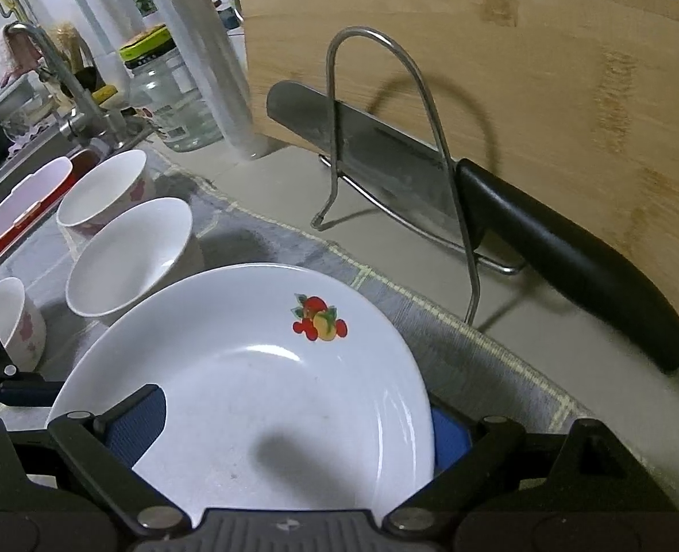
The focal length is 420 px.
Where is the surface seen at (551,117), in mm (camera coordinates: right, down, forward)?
(89, -65, 153)

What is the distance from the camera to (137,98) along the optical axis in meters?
0.42

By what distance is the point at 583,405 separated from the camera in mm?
179

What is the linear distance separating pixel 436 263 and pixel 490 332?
2.36 inches

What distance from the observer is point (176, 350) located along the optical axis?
0.592 ft

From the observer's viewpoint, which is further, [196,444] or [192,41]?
[192,41]

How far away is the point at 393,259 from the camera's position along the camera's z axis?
10.77 inches

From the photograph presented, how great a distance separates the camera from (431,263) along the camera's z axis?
0.863 feet

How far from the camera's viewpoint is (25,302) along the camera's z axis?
277mm

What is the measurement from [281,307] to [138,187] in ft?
0.83

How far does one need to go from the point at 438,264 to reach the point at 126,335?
183 mm

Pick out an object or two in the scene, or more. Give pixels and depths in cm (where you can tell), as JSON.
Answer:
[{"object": "knife", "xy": [561, 257], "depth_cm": 15.5}, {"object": "pale kitchen counter", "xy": [382, 243], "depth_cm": 28.6}, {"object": "wire rack", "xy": [438, 135]}]

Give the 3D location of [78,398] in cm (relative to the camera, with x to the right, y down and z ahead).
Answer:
(-11.0, 5.2, 15.2)

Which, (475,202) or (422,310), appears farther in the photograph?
(422,310)

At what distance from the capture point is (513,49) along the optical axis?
15.1 centimetres

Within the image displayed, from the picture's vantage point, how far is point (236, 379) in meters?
0.17

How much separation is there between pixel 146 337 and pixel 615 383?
230mm

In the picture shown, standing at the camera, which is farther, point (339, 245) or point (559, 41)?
point (339, 245)
